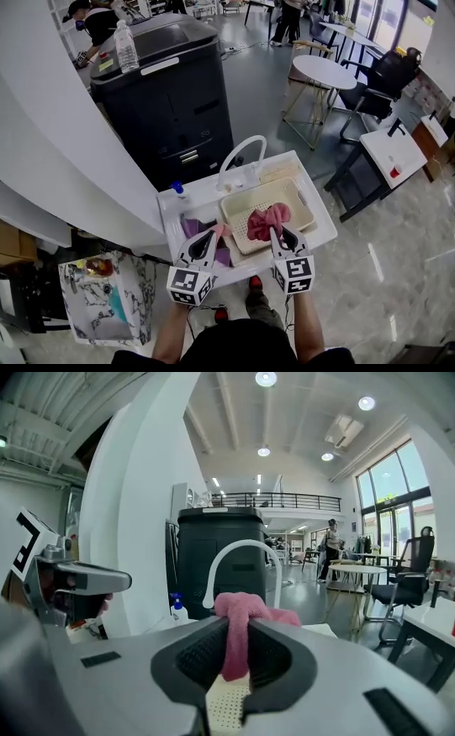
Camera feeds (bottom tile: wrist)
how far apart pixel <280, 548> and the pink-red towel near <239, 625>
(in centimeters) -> 573.3 centimeters or so.
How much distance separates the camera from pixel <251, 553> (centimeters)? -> 67.4 centimeters.
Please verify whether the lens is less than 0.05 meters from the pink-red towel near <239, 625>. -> nope
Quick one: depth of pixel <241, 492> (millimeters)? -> It's 5776 millimeters away.
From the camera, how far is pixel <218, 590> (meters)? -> 0.688 meters or so.
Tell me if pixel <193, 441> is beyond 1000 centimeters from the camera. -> nope
